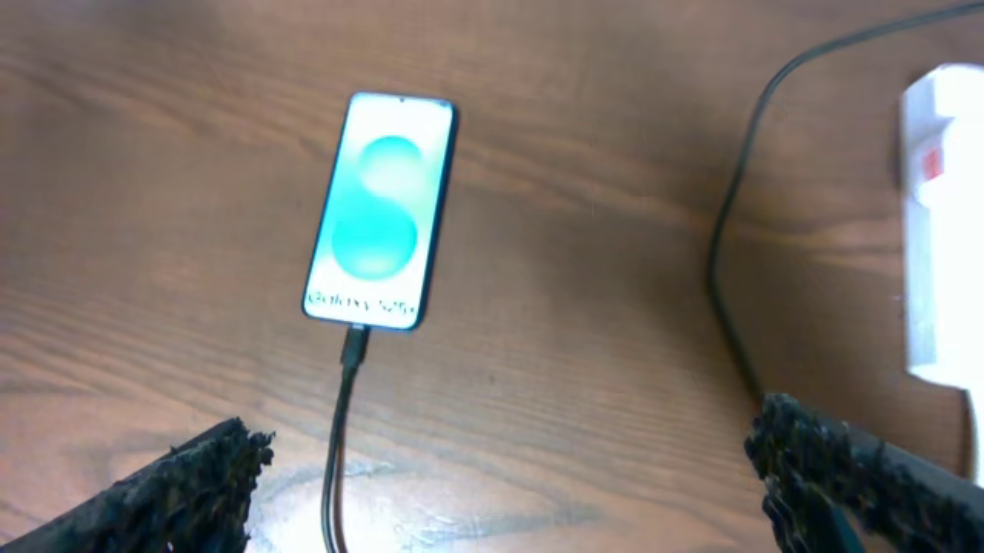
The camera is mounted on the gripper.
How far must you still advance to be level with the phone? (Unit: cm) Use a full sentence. Along the tool axis, the phone sits beyond the tool tip by 23.4 cm.
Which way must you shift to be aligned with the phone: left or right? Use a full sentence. For alignment with the phone, the direction of travel is left.
